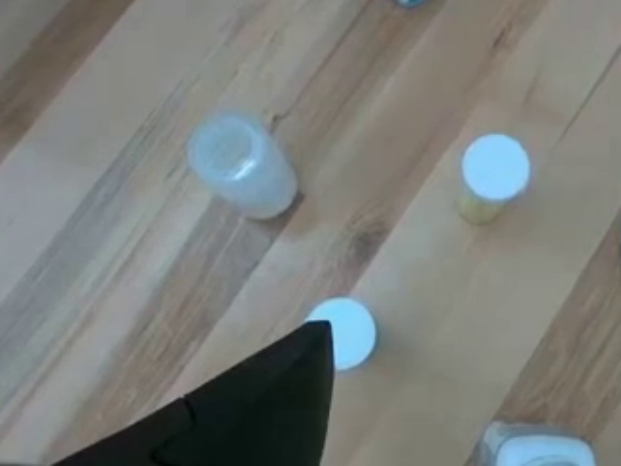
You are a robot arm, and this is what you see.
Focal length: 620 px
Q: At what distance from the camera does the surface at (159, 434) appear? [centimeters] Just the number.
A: 7.0
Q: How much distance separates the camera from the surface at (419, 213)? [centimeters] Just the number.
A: 29.4
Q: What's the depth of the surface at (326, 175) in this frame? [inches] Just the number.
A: 12.0
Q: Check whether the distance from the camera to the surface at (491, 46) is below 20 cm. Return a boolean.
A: false
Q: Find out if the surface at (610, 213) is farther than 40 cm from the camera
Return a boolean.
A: false
